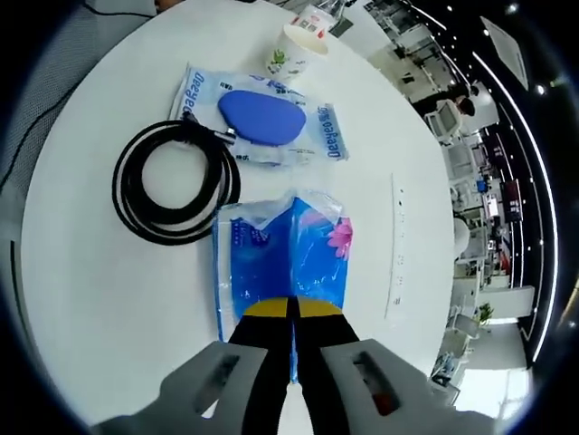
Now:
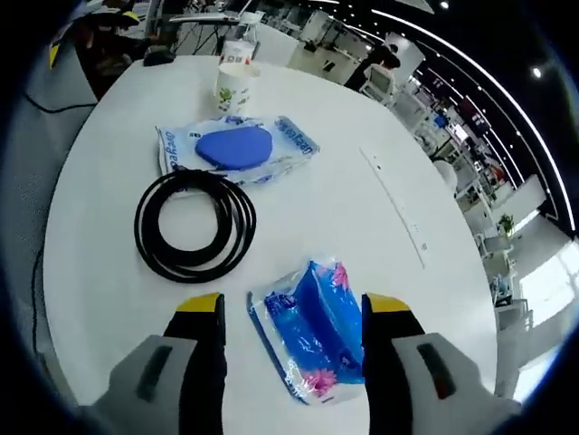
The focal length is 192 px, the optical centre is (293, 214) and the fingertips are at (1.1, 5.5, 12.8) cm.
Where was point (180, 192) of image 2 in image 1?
[179, 142]
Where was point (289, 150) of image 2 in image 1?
[316, 145]
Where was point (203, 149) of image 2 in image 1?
[225, 105]
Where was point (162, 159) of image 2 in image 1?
[177, 100]
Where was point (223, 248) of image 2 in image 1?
[193, 216]
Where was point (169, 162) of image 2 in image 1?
[182, 106]
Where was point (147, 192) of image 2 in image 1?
[145, 130]
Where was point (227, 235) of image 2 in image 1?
[203, 204]
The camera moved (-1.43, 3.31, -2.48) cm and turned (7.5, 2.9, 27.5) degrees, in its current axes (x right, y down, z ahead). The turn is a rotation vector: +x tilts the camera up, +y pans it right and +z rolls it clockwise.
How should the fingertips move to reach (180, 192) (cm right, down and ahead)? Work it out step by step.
Same point in image 1: (179, 142)
Lens distortion: noticeable, but triangulation still works here
Without the rotation = (179, 142) rotated by (-7.5, -2.9, -27.5) degrees = (153, 229)
Disparity in y = 229 - 192 = 37 px
Pixels from centre = 229 - 214 = 15 px
Depth = (focal length · move down - pixels from centre · move ahead) / disparity = (192 · 3.31 - 15 · (-2.48)) / 37 = (635.52 - (-37.2)) / 37 = 672.72 / 37 = 18.2 cm
Right of the camera ≈ -12.3 cm
Down from the camera ≈ -2.4 cm
Offset = (right, down, depth) - fingertips = (-12.3, -2.4, 18.2) - (1.1, 5.5, 12.8) = (-13.4, -7.9, 5.4) cm
Between the fingers? no
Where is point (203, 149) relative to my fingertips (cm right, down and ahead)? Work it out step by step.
Same point in image 1: (225, 105)
Lens distortion: too large to triangulate
Depth by eye ≈ 21.2 cm
Right of the camera ≈ -11.3 cm
Down from the camera ≈ -8.1 cm
Offset = (right, down, depth) - fingertips = (-11.3, -8.1, 21.2) - (1.1, 5.5, 12.8) = (-12.4, -13.6, 8.4) cm
Between the fingers? no
